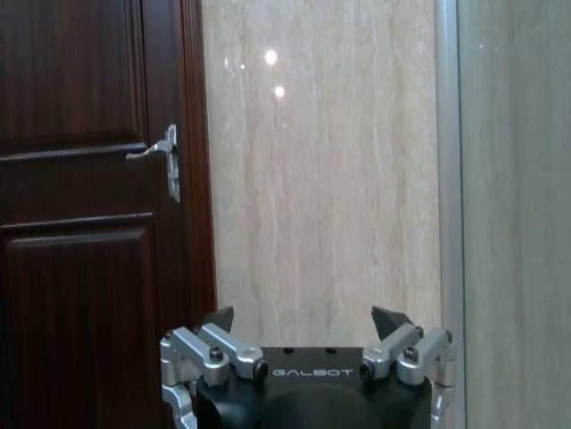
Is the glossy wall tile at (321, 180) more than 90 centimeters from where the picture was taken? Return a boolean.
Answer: False
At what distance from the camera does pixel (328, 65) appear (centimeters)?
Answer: 63.7 centimeters
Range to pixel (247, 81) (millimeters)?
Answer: 642 millimeters
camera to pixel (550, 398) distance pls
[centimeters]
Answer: 63.5 centimeters
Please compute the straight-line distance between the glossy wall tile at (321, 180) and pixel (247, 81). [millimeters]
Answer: 232 millimeters
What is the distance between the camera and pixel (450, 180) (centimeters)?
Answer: 60.4 centimeters
